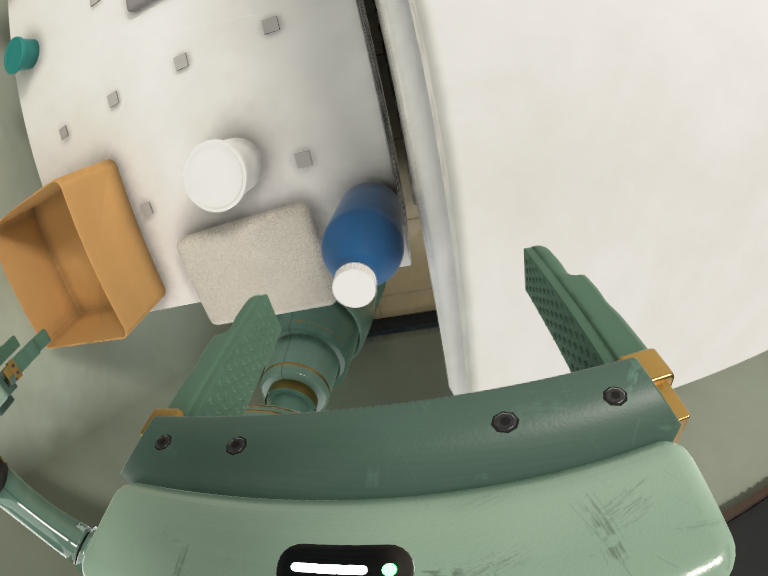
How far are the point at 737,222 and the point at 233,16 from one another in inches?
27.80

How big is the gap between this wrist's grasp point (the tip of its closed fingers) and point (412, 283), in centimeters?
143.8

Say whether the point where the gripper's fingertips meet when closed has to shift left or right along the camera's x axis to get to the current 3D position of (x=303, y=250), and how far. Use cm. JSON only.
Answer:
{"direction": "left", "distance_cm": 13.0}

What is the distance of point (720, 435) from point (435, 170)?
121.1 cm

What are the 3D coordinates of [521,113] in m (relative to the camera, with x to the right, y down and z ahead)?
(0.097, -0.124, 0.224)

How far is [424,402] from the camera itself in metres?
0.06

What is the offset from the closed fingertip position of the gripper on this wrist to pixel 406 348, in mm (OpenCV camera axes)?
(88, 249, 1332)

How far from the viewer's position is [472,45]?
0.666ft

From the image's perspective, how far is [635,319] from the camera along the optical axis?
30.5 centimetres

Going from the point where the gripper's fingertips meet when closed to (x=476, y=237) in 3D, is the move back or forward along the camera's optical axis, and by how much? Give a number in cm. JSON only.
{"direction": "forward", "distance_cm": 11.9}

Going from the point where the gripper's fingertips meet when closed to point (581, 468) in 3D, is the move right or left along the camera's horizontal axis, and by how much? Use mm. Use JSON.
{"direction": "right", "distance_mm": 25}

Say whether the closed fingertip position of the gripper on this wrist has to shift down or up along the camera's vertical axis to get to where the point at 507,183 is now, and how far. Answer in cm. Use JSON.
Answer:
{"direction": "up", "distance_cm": 7.9}

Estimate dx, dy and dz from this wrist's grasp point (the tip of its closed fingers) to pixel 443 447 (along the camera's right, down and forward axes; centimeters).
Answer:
(0.5, 2.4, -9.8)

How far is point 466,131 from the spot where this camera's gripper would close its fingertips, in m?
0.15

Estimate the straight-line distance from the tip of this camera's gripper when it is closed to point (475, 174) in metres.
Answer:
0.14

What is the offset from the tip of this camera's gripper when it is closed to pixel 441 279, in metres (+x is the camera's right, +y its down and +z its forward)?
(0.055, -0.010, 0.219)

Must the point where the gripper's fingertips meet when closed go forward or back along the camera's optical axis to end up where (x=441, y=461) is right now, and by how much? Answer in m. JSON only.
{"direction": "back", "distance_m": 0.101}

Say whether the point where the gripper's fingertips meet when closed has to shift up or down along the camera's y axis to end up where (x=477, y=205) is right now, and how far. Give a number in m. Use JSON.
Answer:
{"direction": "up", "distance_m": 0.063}

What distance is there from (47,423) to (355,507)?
998 millimetres

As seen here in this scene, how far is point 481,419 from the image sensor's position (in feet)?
0.19
